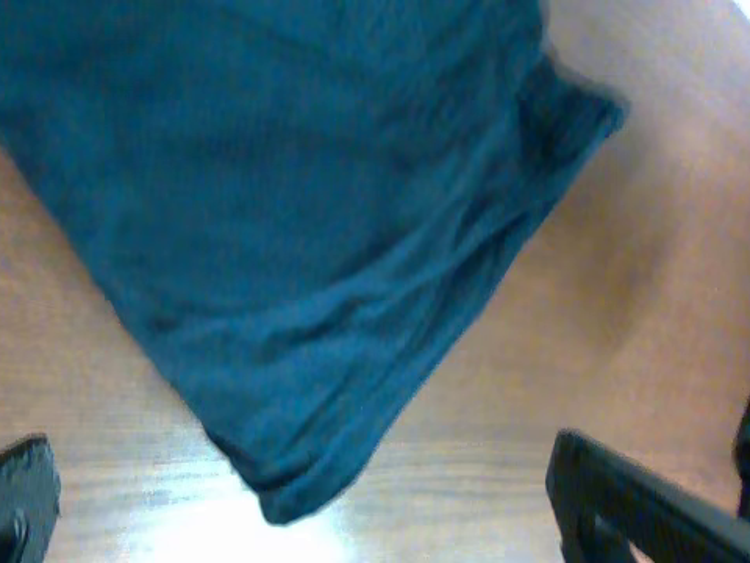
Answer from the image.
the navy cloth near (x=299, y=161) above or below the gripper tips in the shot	Above.
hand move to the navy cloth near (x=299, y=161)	0.1 inches to the left; 0.8 inches up; 6.1 inches forward.
